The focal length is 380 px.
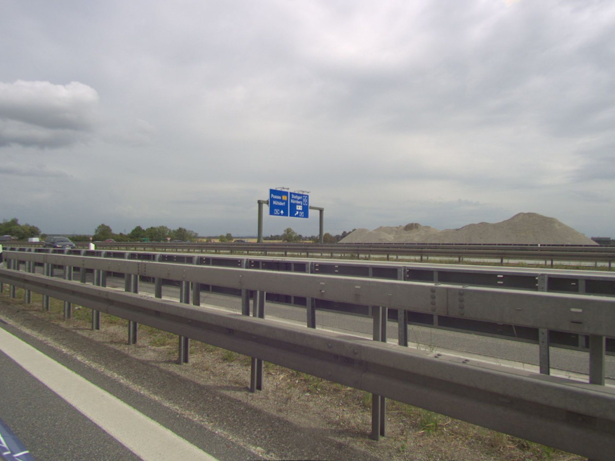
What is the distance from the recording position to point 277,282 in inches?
489

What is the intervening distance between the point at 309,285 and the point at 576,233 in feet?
249

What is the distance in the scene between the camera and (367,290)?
1039cm

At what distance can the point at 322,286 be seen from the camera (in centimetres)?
1131

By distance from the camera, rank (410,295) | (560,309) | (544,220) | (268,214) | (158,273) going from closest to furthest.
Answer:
(560,309) < (410,295) < (158,273) < (268,214) < (544,220)

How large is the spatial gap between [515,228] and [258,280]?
2926 inches

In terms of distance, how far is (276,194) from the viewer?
5876 centimetres

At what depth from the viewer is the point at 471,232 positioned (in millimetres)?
78931

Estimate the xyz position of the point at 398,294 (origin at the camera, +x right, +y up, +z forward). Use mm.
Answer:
(2258, -1552, 9719)

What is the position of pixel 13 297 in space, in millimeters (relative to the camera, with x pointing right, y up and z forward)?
(-7658, -1707, 9728)

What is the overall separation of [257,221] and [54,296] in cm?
4620

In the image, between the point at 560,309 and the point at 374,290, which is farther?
the point at 374,290

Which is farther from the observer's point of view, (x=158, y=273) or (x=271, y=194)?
(x=271, y=194)

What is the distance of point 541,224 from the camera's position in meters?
73.1

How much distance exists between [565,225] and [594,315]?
254 ft

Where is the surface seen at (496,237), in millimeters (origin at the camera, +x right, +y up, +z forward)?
(36378, -1223, 75245)

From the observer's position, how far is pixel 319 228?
6862 cm

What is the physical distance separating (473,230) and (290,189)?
41.6 metres

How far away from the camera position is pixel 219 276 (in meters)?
14.4

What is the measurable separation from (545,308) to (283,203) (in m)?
53.3

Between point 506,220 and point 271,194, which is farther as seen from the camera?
point 506,220

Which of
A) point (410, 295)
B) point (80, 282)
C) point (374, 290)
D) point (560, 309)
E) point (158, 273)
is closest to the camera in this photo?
point (560, 309)

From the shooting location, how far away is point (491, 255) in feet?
61.4
